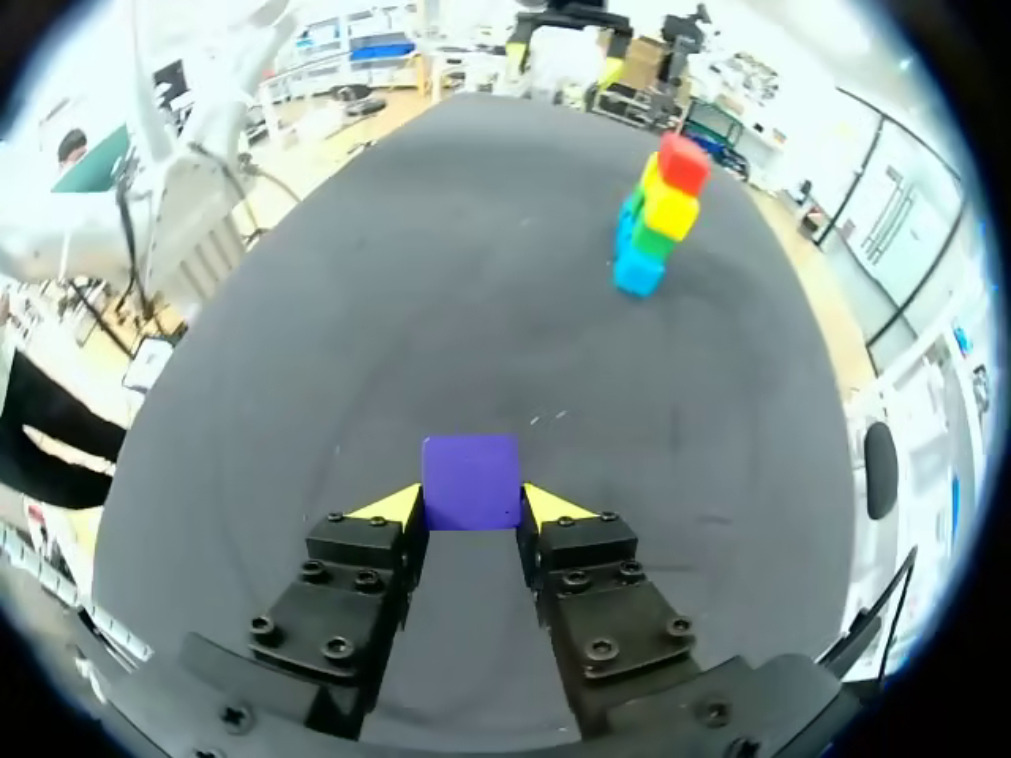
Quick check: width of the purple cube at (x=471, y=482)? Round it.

3 cm.

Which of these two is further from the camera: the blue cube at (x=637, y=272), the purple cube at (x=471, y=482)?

The blue cube.

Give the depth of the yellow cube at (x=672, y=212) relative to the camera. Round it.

19 cm.

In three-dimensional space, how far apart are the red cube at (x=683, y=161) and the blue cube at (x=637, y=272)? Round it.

10 cm.

